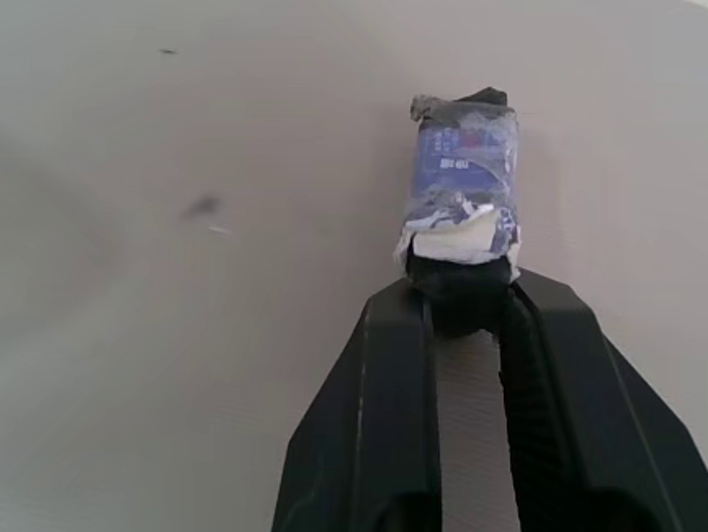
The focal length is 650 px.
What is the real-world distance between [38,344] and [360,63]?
8.5 centimetres

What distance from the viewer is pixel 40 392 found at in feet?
0.33

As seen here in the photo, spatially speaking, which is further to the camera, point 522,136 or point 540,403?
point 522,136

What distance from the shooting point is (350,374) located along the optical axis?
0.232 feet

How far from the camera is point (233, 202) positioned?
0.12 meters

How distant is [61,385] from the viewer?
10.1 cm

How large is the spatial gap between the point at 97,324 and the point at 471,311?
0.196 ft

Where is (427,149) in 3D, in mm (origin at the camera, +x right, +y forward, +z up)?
(12, 106, 19)

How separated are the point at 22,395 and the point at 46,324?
0.039 feet

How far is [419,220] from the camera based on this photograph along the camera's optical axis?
9.4 cm

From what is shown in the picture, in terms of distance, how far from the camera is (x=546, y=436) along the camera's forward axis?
2.53 inches

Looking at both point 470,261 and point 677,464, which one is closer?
point 677,464

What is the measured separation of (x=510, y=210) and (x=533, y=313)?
0.02m

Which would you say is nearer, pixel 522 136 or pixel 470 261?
pixel 470 261

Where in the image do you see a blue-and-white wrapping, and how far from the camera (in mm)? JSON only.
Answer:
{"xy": [460, 185], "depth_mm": 96}

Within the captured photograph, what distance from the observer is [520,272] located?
0.09 m

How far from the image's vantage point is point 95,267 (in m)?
0.11

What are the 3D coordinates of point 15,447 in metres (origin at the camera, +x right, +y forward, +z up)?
(-0.048, 0.096, -0.026)
